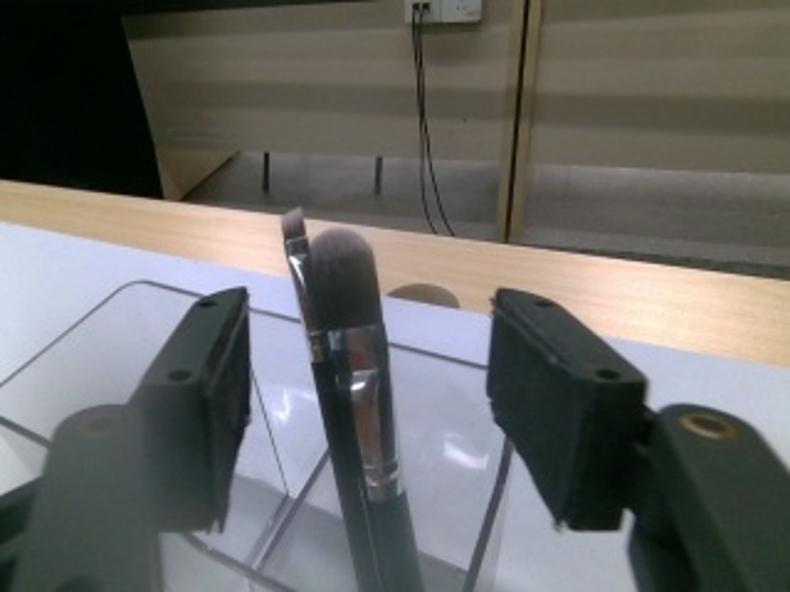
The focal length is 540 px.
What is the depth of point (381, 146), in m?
1.456
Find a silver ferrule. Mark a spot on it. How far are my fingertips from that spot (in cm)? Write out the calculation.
Where the fingertips would meet: pixel (367, 326), depth ~ 11.2 cm
Silver ferrule: pixel (356, 344), depth ~ 13.2 cm
Ahead = object depth - fingertip depth = 13.2 - 11.2 = 2.0 cm
Right of the fingertips ~ -0.1 cm
Down from the fingertips ~ 0.6 cm
Distance = sqrt(ahead**2 + right**2 + down**2) = sqrt(2.0**2 + (-0.1)**2 + 0.6**2) = 2.1 cm
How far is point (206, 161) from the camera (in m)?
2.035
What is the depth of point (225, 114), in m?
1.574
